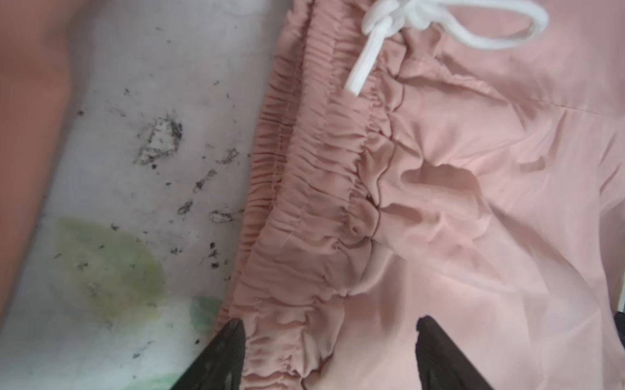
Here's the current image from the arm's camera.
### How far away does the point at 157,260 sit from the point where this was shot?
around 10.8 cm

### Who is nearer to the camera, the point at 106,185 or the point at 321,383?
the point at 106,185

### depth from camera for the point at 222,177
around 11.3 cm

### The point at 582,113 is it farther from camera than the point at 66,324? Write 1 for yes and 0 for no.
1

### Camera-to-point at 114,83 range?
around 9.3 cm

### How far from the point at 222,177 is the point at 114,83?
around 4.4 cm

